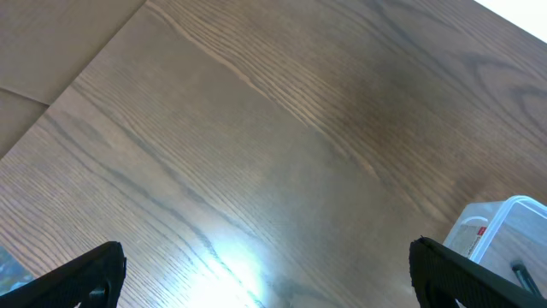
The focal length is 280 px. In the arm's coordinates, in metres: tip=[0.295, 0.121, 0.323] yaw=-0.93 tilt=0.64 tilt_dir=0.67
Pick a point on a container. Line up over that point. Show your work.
Container: at (485, 244)
Where the gripper would land: (280, 216)
Offset right in the image: about 0.235 m
Offset up in the image: about -0.027 m
Image right, in the arm's axes = (cos(yaw), sin(yaw)) = (cos(-0.93), sin(-0.93)) = (0.598, -0.802)
Image up, in the arm's axes = (-sin(yaw), cos(yaw)) = (0.802, 0.598)
Move = offset right * image right + offset up * image up = 0.235 * (0.598, -0.802) + (-0.027) * (0.802, 0.598) = (0.119, -0.205) m
Goal = tip + move = (0.295, 0.121) + (0.119, -0.205) = (0.414, -0.084) m
Length of the move = sqrt(0.119^2 + (-0.205)^2) = 0.237 m
Lined up before the move (within 0.02 m)? 0.237 >= 0.02, so no
